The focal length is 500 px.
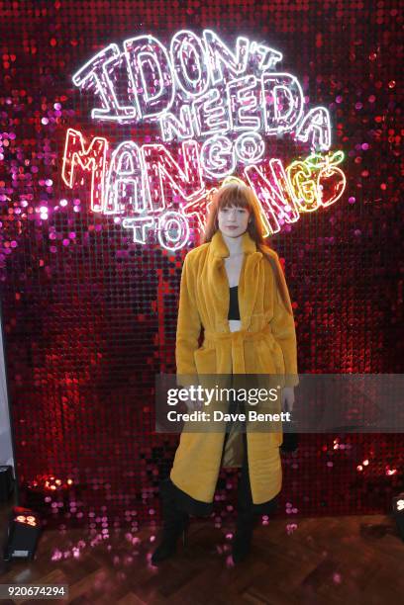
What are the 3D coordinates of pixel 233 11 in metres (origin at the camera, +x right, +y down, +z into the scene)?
(0.17, -1.56, 2.66)

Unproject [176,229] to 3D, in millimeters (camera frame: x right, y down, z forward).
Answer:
(-142, -409, 2803)

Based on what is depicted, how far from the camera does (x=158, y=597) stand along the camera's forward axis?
245 centimetres

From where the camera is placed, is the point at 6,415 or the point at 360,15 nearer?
the point at 360,15

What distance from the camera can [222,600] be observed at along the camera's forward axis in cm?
242

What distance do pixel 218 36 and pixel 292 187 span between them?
895mm

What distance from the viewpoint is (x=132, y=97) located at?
2.69 meters

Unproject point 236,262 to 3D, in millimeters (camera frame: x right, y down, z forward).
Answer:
(176, -206, 2562)

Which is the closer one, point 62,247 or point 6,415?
point 62,247

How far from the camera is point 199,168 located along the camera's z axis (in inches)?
108

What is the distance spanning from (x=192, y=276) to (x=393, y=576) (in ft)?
6.08

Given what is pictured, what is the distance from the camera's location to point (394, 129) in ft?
9.11

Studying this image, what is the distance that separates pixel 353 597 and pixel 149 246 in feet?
6.81

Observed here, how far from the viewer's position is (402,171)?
111 inches

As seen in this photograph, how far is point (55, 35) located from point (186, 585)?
2.95 m

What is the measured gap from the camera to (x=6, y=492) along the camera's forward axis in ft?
10.8

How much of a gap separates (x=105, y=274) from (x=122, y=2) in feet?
4.75

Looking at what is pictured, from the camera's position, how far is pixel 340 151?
2.78 m

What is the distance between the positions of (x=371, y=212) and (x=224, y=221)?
913 mm

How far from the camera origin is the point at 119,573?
8.63 feet
